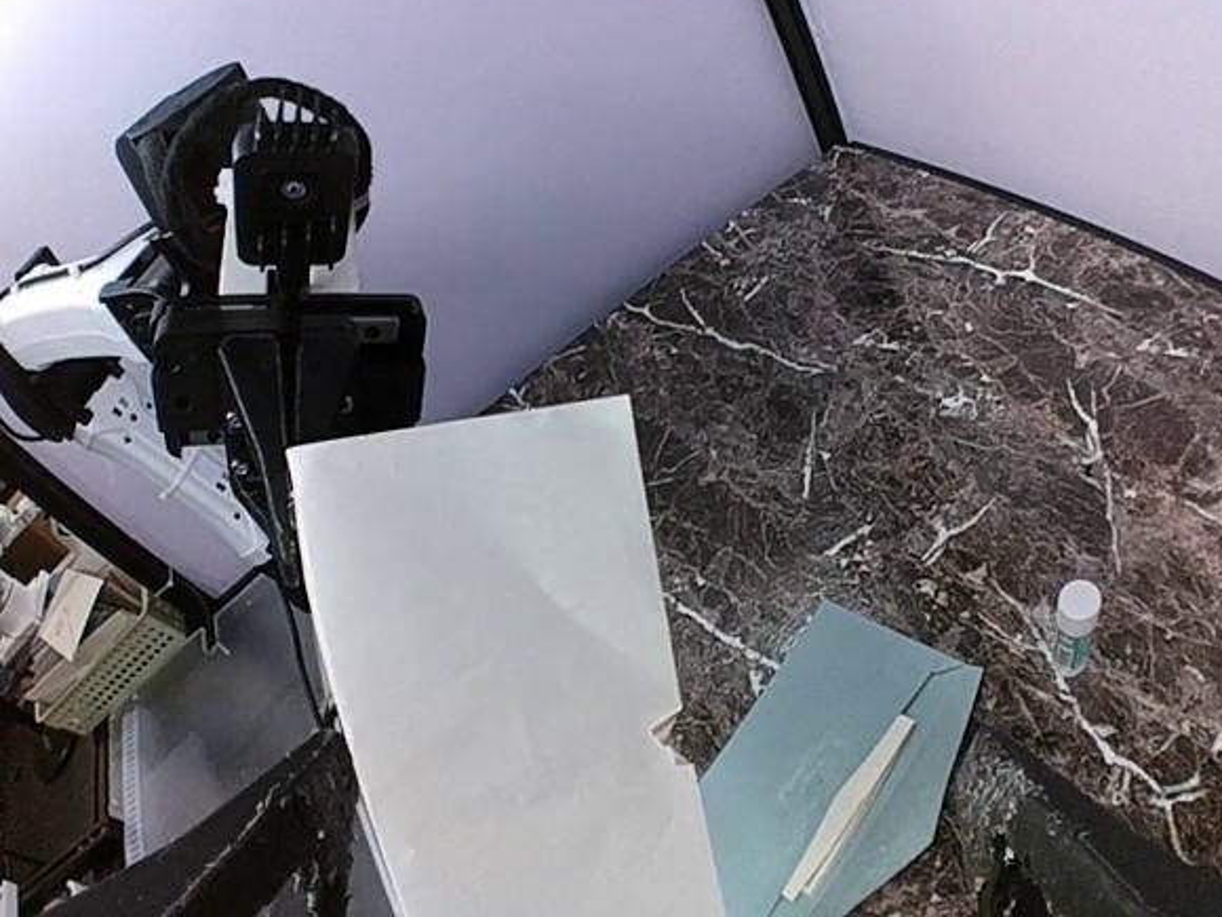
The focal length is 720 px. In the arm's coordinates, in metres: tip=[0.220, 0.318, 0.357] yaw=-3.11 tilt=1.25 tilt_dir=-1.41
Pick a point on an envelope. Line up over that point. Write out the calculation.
Envelope: pixel (854, 675)
Where the gripper would land: (894, 908)
Gap right in the image ≈ -0.005 m
Gap up in the image ≈ 0.153 m
Image right, in the arm's axes = (cos(yaw), sin(yaw)) = (cos(-3.11), sin(-3.11)) = (-1.000, -0.032)
Image up, in the arm's axes = (-sin(yaw), cos(yaw)) = (0.032, -1.000)
Move = gap right × image right + gap up × image up = -0.005 × (-1.000, -0.032) + 0.153 × (0.032, -1.000) = (0.010, -0.153) m
New position = tip + move = (0.220, 0.318) + (0.010, -0.153) = (0.230, 0.165) m
Length of the move = √(0.010² + (-0.153)²) = 0.153 m
Lined up before the move (within 0.02 m)? 0.153 ≥ 0.02, so no
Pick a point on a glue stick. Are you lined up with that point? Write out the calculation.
Glue stick: pixel (1079, 599)
Where the gripper would land: (894, 908)
Gap right in the image ≈ 0.128 m
Gap up in the image ≈ 0.125 m
Image right, in the arm's axes = (cos(yaw), sin(yaw)) = (cos(-3.11), sin(-3.11)) = (-1.000, -0.032)
Image up, in the arm's axes = (-sin(yaw), cos(yaw)) = (0.032, -1.000)
Move = gap right × image right + gap up × image up = 0.128 × (-1.000, -0.032) + 0.125 × (0.032, -1.000) = (-0.124, -0.129) m
New position = tip + move = (0.220, 0.318) + (-0.124, -0.129) = (0.096, 0.189) m
Length of the move = √((-0.124)² + (-0.129)²) = 0.179 m
Lined up (within 0.02 m)? 0.179 ≥ 0.02, so no
